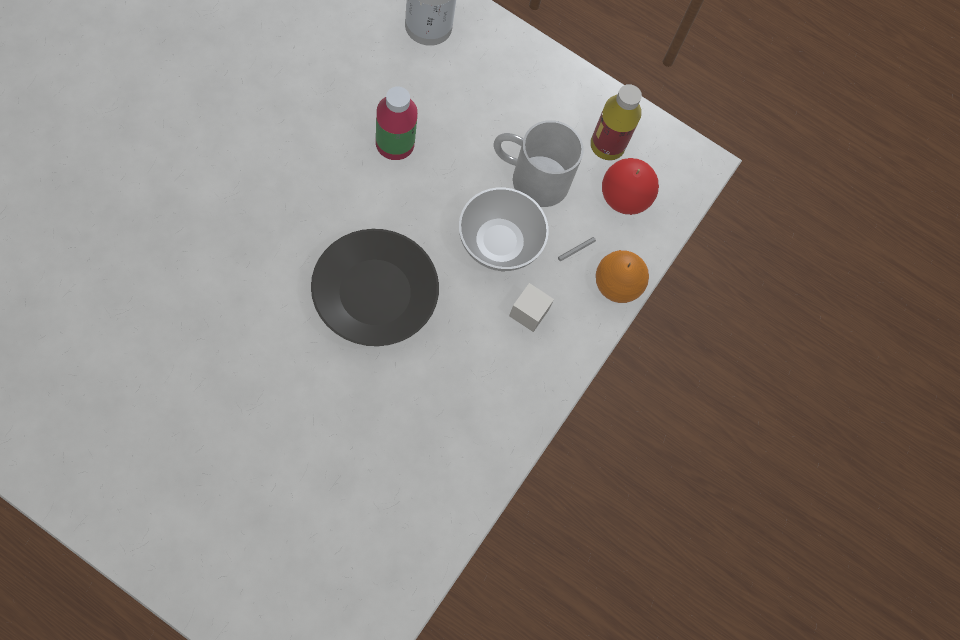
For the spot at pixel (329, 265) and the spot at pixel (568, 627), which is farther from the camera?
The spot at pixel (568, 627).
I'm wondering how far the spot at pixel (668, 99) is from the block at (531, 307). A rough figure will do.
About 5 feet.
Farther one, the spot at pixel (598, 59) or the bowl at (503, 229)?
The spot at pixel (598, 59).
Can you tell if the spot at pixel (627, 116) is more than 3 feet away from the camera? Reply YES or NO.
YES.
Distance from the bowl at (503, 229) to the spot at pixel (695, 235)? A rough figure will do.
About 4 feet.
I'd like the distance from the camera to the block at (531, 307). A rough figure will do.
About 4 feet.
